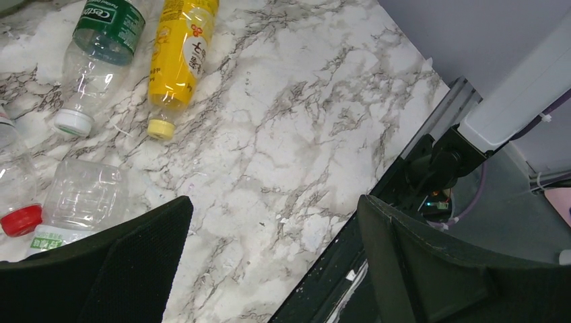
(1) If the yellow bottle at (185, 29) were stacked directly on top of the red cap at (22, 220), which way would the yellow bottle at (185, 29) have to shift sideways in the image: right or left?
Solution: left
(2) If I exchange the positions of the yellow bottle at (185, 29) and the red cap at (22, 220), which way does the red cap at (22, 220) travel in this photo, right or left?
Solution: right
